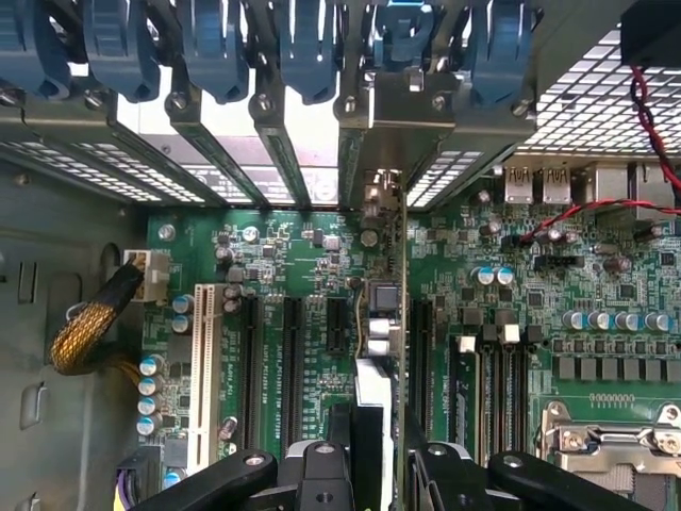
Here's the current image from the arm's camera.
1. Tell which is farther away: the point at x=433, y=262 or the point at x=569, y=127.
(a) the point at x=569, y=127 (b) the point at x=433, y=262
(b) the point at x=433, y=262
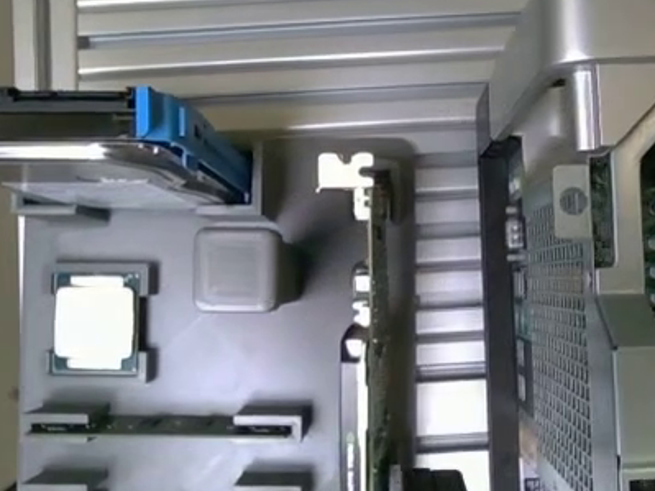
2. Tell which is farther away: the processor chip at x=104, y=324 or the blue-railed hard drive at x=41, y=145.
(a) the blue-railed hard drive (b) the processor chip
(b) the processor chip
